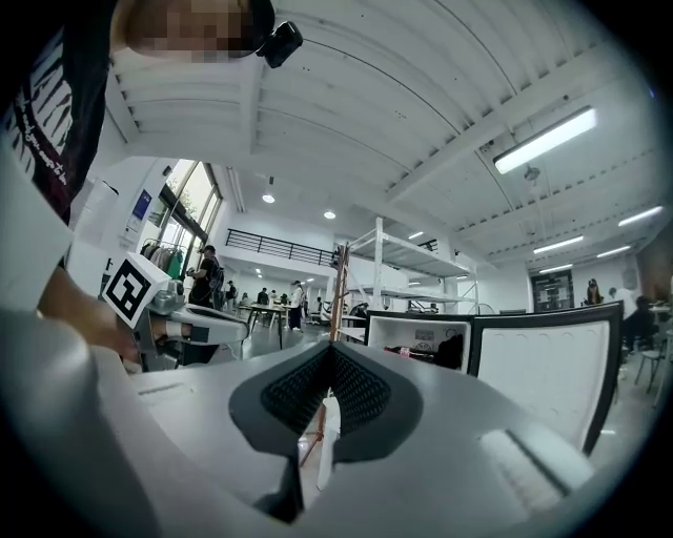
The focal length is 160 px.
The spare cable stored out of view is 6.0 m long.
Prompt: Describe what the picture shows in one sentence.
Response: A fisheye view from a gripper shows a large, bright indoor space with an open white box-like container with black edging, shelving, a person close to the camera and several people in the background.

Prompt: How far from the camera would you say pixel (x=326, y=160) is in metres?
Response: 1.75 m

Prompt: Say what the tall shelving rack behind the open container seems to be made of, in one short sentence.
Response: It seems to be made of white-painted metal.

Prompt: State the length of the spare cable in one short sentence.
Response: The spare cable is 6.0 m long.

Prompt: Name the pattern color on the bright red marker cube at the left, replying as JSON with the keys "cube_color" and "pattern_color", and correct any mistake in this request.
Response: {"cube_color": "white, not red", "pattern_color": "black and white"}

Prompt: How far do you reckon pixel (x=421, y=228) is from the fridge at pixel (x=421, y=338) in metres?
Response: 2.35 m

